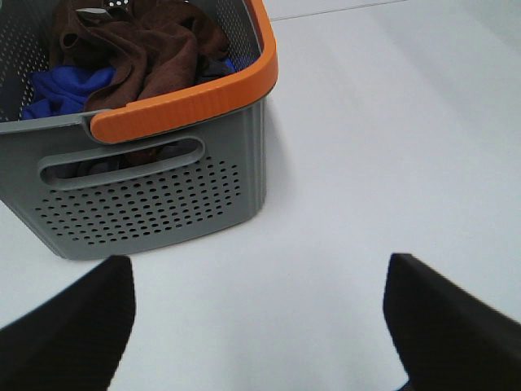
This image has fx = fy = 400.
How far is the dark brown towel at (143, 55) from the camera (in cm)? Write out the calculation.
Physical size ≈ 22.2 cm
Edge pixels: (50, 55), (225, 55)
Apparent size = 225 − 50 = 175 px
Distance from the camera = focal length × physical size ÷ apparent size = 400 × 22.2 ÷ 175 = 50.7 cm
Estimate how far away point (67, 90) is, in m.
0.45
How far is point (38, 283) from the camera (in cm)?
39.6
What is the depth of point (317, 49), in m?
0.64
